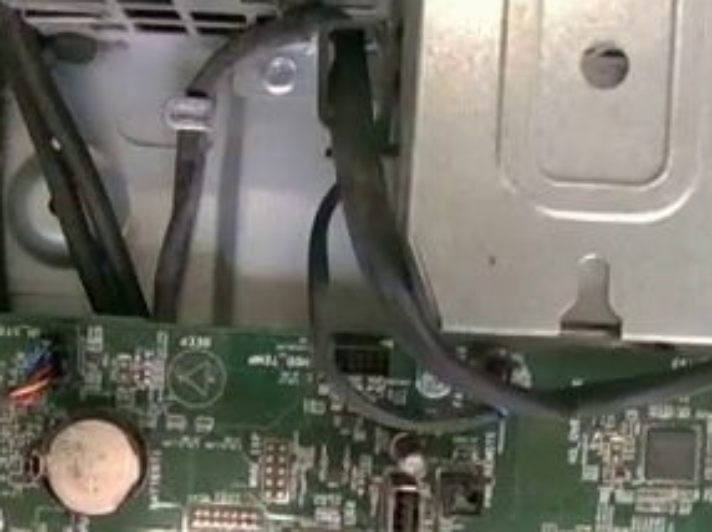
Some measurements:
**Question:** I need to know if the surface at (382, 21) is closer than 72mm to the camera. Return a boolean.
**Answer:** False

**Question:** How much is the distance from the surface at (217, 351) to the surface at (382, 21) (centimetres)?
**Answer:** 8.9cm

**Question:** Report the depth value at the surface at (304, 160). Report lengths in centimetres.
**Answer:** 22.3cm

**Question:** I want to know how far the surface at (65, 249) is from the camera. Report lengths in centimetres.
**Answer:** 22.2cm

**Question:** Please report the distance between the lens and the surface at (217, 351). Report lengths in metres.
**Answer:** 0.210m

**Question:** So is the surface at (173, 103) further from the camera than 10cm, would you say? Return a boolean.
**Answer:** True

